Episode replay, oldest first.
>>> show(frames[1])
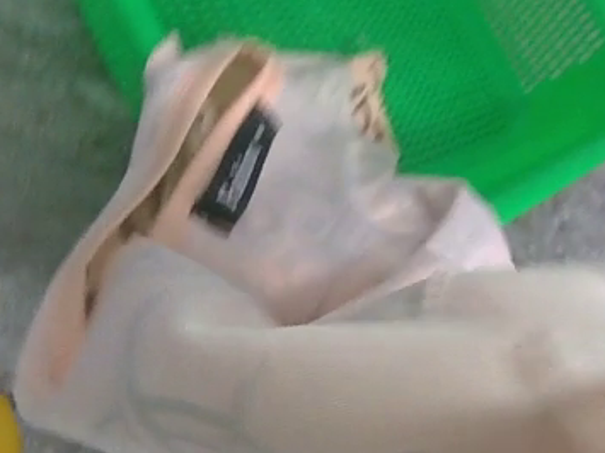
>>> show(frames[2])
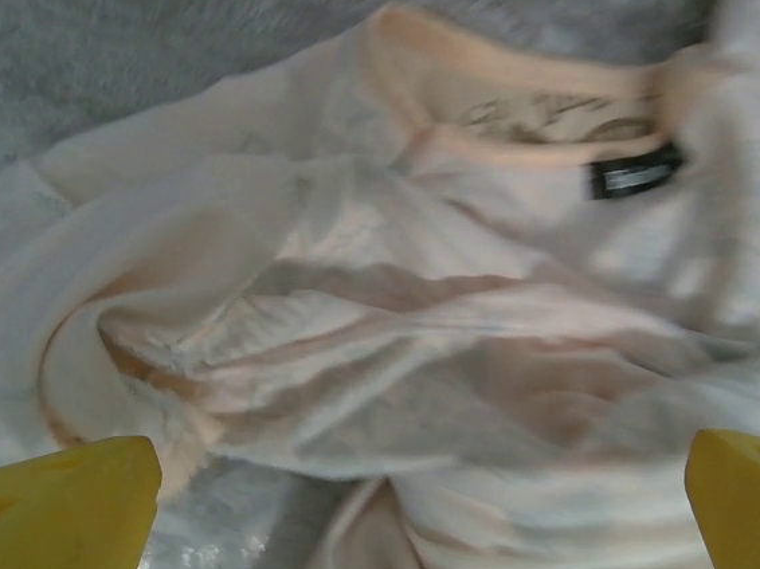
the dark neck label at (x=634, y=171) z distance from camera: 22.0 cm
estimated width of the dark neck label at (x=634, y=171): 1.5 cm
